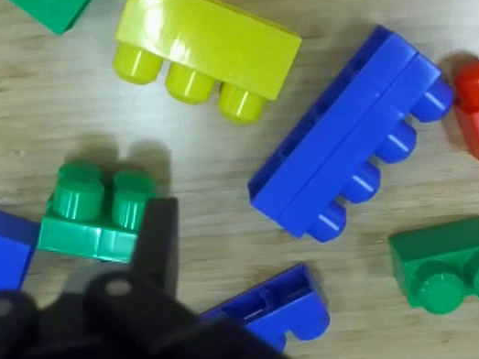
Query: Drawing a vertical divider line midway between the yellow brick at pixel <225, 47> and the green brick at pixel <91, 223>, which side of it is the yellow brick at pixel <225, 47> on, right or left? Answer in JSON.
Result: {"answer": "right"}
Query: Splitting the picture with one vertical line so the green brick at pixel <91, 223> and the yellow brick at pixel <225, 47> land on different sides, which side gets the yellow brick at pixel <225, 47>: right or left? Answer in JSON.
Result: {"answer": "right"}
